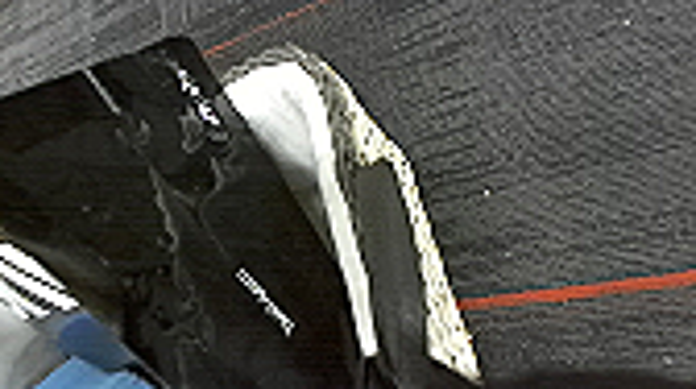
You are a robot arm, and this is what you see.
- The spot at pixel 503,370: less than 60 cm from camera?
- yes
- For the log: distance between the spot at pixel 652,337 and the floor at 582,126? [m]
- 0.159 m
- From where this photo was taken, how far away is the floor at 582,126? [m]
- 0.282 m
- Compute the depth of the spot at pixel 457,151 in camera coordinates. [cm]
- 31.6 cm
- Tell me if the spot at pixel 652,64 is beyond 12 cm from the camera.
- yes
